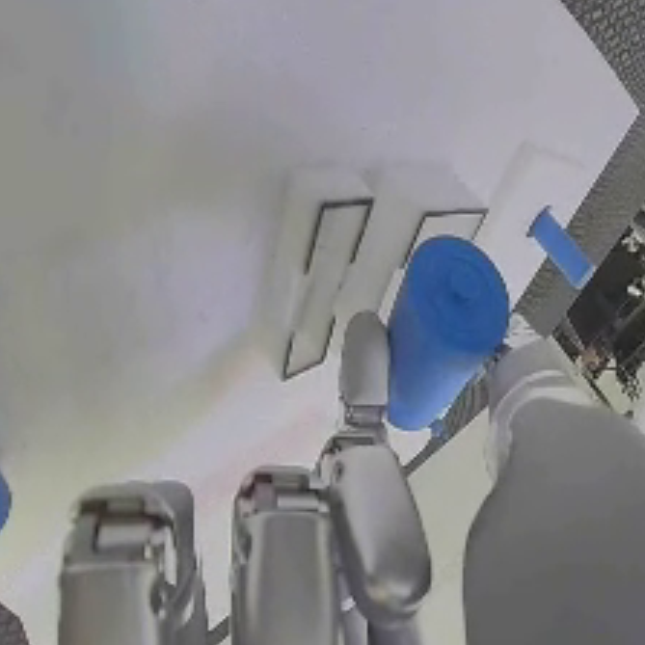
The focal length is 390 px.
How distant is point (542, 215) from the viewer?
208 mm

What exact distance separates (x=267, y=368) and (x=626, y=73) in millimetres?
246

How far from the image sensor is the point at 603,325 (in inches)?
56.69

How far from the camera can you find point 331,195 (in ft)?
0.347

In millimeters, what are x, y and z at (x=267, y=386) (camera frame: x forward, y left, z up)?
(154, 22, -19)

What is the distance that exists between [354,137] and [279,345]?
0.190ft

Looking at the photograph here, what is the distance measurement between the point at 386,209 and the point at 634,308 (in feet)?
5.747

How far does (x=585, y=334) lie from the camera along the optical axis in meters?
1.525

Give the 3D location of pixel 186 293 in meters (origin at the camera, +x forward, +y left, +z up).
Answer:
(0.105, 0.036, 0.007)

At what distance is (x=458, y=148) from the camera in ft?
0.458

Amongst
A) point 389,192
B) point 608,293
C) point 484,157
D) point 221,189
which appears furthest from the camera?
point 608,293

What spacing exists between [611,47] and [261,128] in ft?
0.623

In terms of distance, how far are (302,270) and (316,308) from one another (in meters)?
0.018

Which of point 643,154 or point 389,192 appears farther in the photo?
point 643,154

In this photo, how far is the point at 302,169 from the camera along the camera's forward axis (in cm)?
10.6

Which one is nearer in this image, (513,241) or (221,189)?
(221,189)

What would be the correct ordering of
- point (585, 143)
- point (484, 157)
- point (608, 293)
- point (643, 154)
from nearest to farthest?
point (484, 157) → point (585, 143) → point (643, 154) → point (608, 293)

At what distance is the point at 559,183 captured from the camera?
0.213 m

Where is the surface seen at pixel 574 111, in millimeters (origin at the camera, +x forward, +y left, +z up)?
(172, -123, 98)

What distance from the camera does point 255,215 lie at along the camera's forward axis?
106 millimetres

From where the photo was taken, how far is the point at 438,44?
4.12 inches

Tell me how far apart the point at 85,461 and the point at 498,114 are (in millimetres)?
174

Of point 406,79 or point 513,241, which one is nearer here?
point 406,79
